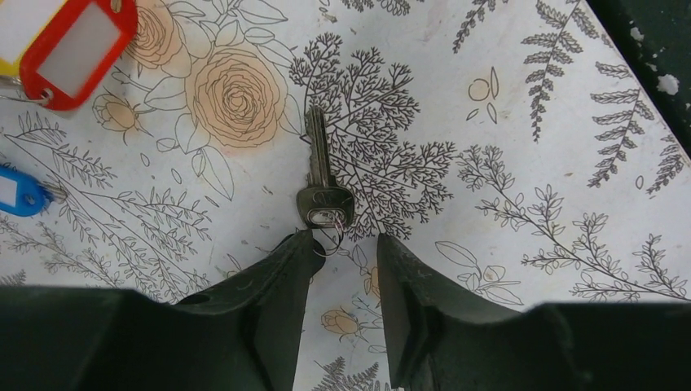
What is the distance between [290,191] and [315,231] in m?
0.02

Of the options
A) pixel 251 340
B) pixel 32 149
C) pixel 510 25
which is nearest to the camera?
pixel 251 340

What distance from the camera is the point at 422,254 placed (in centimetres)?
15.3

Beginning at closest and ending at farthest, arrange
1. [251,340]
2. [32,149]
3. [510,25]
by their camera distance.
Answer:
1. [251,340]
2. [510,25]
3. [32,149]

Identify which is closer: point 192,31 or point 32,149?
point 192,31

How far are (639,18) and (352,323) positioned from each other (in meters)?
0.16

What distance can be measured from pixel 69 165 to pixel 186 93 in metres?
0.08

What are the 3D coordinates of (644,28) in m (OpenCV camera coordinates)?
(0.090, -0.052, 0.105)

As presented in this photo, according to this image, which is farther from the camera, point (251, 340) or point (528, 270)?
point (528, 270)

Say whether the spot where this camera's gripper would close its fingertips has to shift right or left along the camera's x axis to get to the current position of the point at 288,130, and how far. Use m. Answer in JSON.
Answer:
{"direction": "left", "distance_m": 0.021}

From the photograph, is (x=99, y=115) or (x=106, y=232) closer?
(x=99, y=115)

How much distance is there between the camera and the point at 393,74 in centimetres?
12.3

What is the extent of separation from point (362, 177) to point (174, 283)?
12.0cm

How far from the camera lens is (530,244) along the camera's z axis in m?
0.14

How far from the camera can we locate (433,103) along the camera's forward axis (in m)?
0.12

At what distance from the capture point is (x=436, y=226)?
14.6 centimetres

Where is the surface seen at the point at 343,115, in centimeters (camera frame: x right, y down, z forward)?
(-0.1, -3.2, 13.2)

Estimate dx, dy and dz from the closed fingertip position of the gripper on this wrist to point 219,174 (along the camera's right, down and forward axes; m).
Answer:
(-0.053, -0.029, 0.003)

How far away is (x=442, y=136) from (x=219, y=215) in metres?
0.10

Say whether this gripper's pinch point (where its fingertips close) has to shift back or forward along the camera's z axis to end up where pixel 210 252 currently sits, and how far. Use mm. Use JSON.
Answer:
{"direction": "forward", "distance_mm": 23}

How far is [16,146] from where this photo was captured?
6.42 inches

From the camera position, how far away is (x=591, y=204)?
0.13 m

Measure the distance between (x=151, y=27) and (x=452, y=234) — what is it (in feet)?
0.47

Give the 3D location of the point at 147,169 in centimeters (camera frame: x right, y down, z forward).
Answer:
(-9.0, -1.4, 15.7)

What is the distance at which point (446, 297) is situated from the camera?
8.1 cm

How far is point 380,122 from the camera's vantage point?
131 mm

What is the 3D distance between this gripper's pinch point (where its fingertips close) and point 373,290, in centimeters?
3.2
